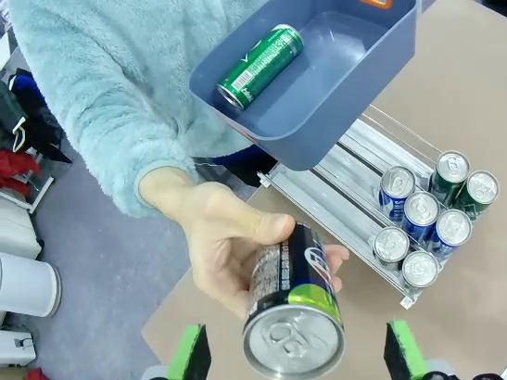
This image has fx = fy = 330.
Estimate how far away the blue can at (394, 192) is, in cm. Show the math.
True span ≈ 4.2 cm
Endpoints: (380, 187), (407, 197)
Span in the image = √((407 - 380)² + (197 - 187)²) = 29 px
Depth = focal length × true span / span in the image = 330 × 4.2 / 29 = 47.8 cm
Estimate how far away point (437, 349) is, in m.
0.52
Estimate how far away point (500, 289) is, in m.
0.52
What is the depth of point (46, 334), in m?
1.83
